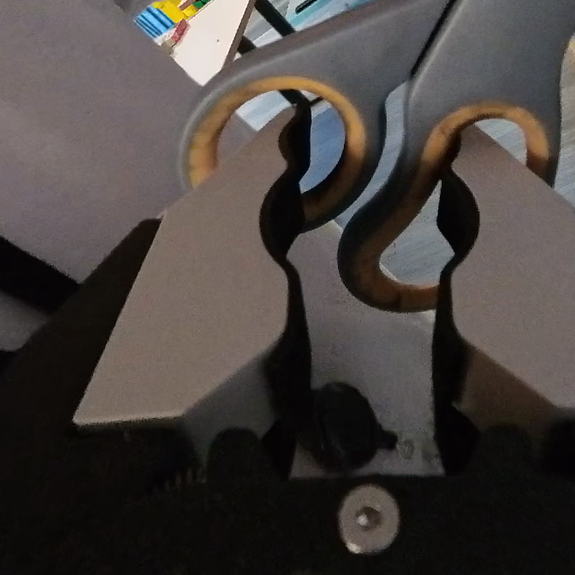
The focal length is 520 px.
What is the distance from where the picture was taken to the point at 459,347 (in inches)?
2.86

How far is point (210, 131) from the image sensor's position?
0.368 ft

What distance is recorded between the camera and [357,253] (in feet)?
0.397

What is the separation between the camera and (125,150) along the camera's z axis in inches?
7.90

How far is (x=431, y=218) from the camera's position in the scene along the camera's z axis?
5.926 ft

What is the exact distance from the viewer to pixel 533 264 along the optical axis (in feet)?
0.262

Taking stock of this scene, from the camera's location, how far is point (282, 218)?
0.103 metres

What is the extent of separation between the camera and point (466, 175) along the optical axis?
3.80 inches
